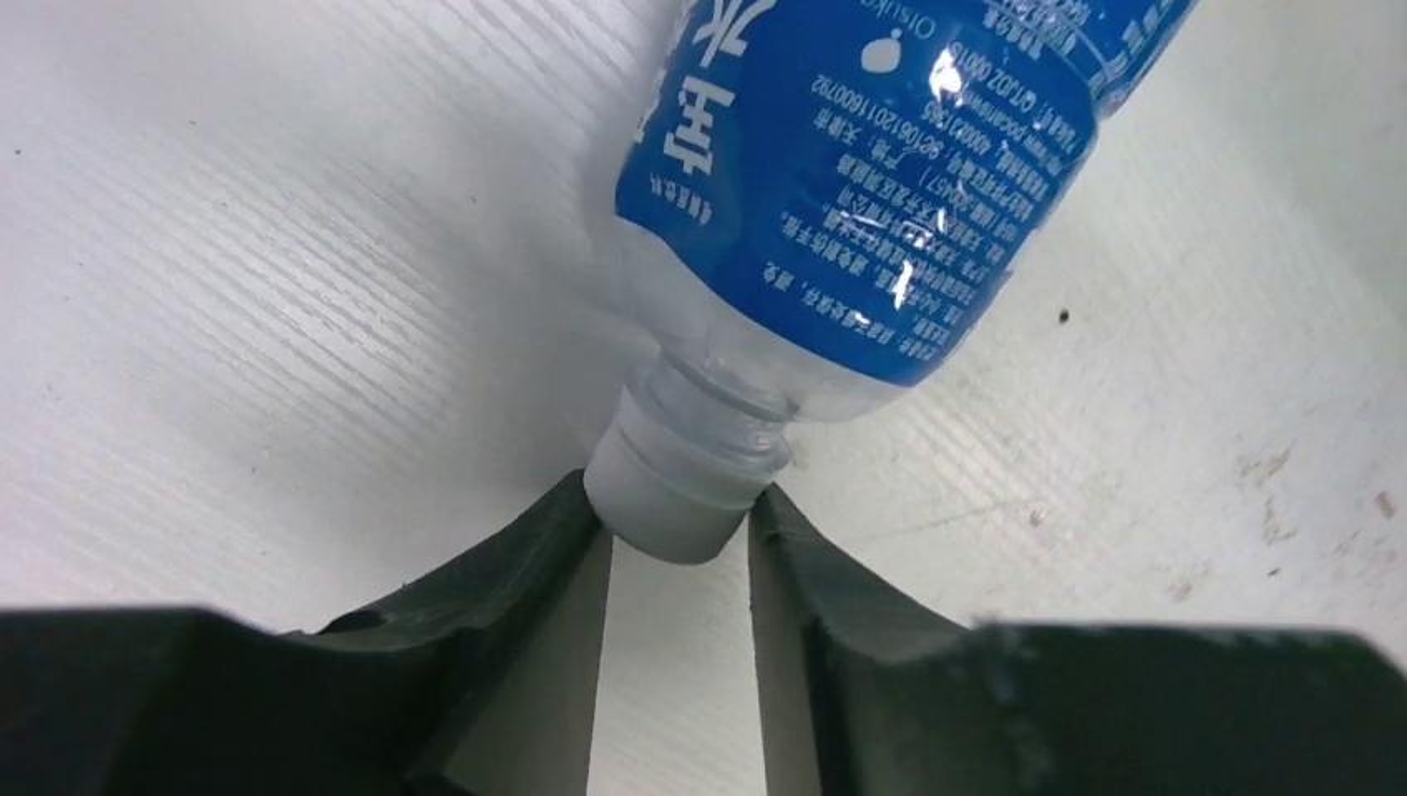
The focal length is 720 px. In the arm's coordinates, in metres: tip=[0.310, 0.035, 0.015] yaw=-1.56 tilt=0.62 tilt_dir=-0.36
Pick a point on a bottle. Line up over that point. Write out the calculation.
Bottle: pixel (856, 156)
Where the gripper would land: (674, 488)
Error right in the image ≈ 0.014 m
Error up in the image ≈ 0.064 m
Image right, in the arm's axes = (cos(yaw), sin(yaw)) = (cos(-1.56), sin(-1.56)) = (0.011, -1.000)
Image up, in the arm's axes = (-sin(yaw), cos(yaw)) = (1.000, 0.011)
Move = error right · image right + error up · image up = 0.014 · (0.011, -1.000) + 0.064 · (1.000, 0.011) = (0.064, -0.013) m
Goal = tip + move = (0.310, 0.035) + (0.064, -0.013) = (0.374, 0.022) m
Length of the move = √(0.064² + (-0.013)²) = 0.065 m
Lined up before moving (within 0.02 m)? 0.065 ≥ 0.02, so no
